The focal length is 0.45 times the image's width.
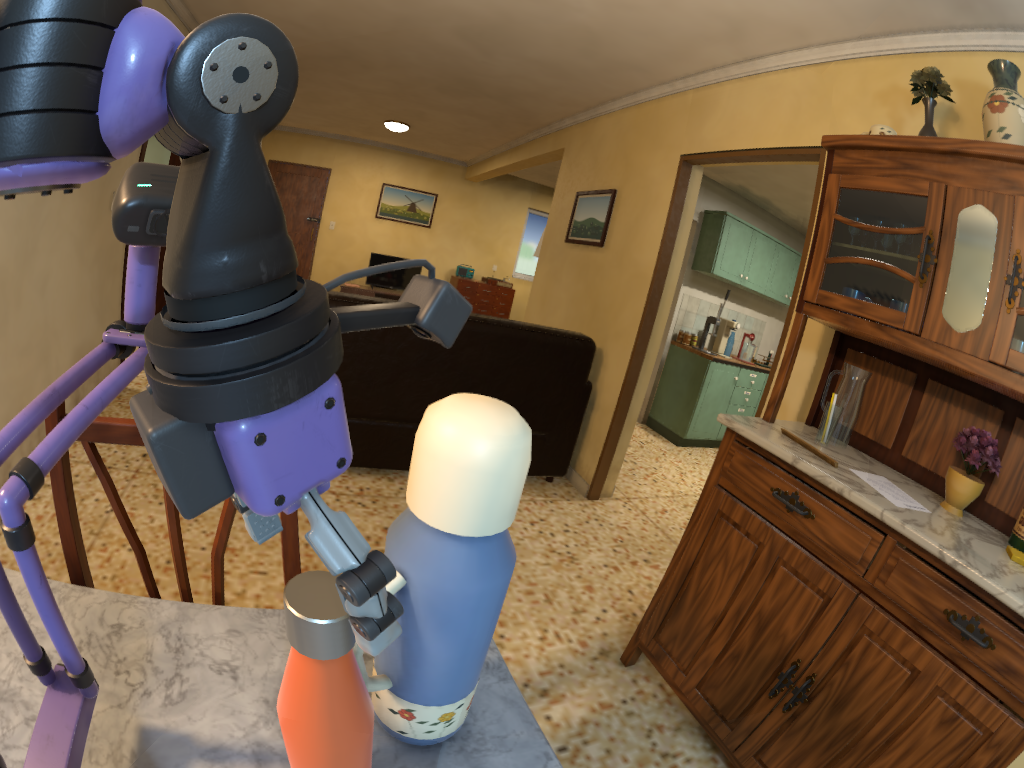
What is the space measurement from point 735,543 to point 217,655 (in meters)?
1.138

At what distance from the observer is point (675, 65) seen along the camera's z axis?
187.2cm

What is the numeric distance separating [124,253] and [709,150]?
3326 millimetres

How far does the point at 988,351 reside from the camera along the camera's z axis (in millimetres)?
600

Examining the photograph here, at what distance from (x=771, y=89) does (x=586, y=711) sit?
2.509 m

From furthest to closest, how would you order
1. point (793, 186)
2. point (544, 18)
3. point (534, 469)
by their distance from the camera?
point (793, 186), point (534, 469), point (544, 18)

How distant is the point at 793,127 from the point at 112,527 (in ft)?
10.321

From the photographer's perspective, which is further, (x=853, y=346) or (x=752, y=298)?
(x=752, y=298)

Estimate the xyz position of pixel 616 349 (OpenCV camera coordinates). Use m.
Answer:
(0.577, -0.191, 2.486)

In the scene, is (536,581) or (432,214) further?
(432,214)

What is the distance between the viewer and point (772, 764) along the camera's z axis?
2.417ft

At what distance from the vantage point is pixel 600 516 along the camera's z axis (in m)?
2.410

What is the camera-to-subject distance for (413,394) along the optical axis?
2.151 metres

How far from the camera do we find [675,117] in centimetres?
211.1

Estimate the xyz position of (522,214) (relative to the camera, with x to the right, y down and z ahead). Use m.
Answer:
(0.156, -2.522, 6.512)

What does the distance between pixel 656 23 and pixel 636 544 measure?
251.5 centimetres

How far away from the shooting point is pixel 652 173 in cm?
229.0

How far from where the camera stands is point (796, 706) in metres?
0.747

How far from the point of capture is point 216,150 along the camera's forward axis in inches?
3.41

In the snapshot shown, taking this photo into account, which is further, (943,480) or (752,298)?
(752,298)

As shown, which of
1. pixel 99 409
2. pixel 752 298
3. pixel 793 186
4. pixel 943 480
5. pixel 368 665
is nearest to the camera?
pixel 99 409

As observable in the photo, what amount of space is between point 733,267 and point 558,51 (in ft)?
8.332

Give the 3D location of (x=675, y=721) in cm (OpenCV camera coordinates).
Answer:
(52.7, 108.7, 113.3)
